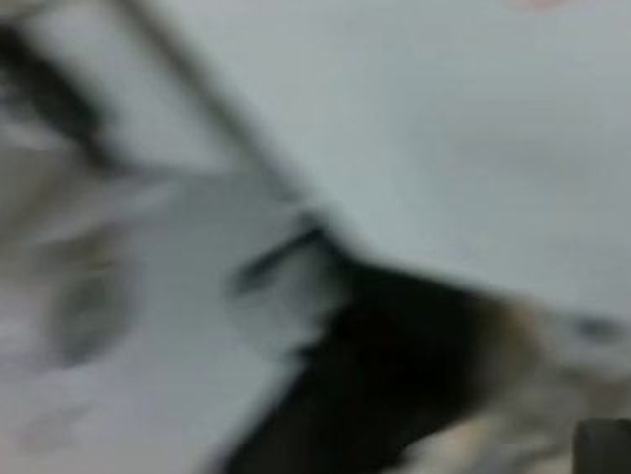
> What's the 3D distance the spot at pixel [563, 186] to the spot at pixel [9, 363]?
262.1cm
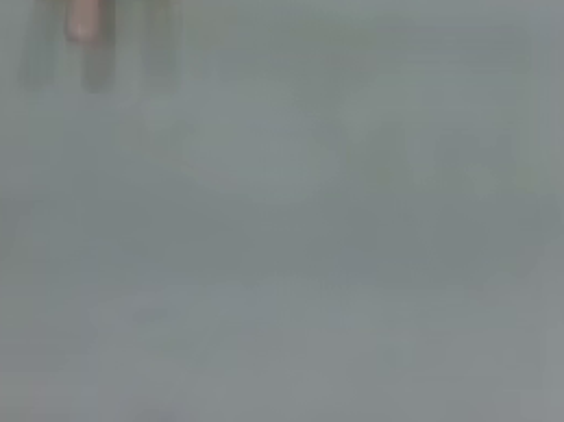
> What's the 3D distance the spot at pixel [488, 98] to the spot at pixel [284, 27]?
9.1cm
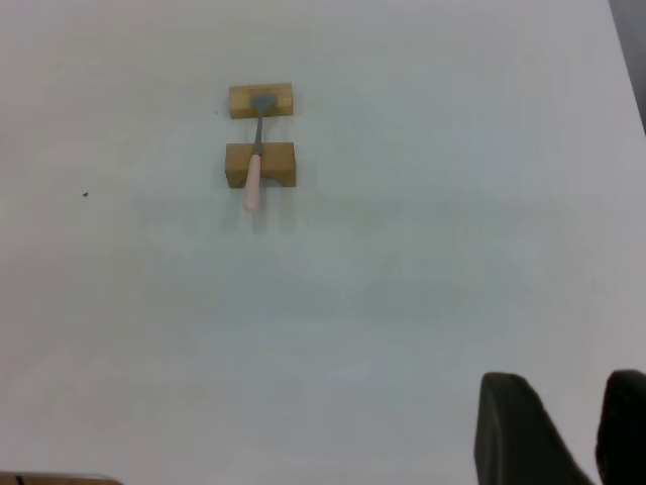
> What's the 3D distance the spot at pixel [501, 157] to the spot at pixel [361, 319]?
21.5cm
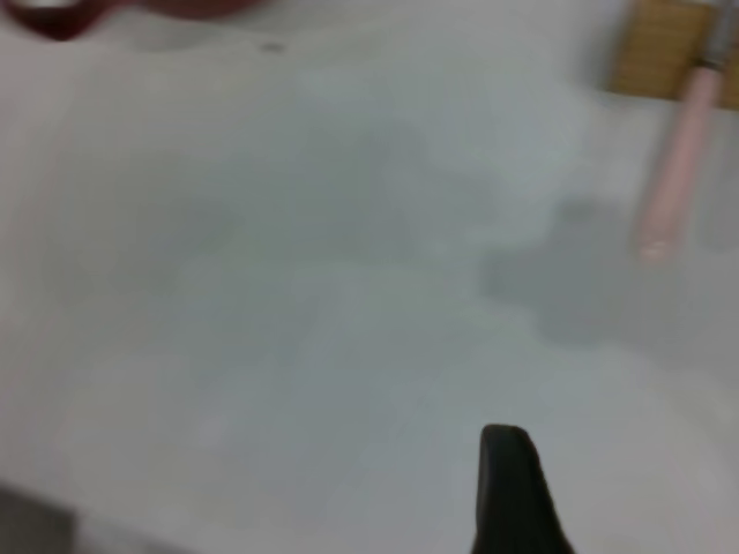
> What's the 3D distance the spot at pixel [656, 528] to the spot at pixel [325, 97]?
23.6cm
